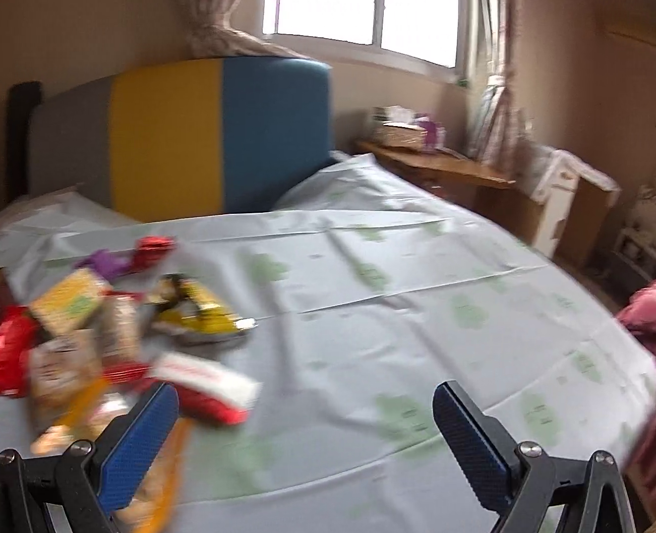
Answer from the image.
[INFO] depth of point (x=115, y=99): 721 mm
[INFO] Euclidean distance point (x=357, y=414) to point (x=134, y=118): 1020 mm
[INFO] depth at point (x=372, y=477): 174 mm
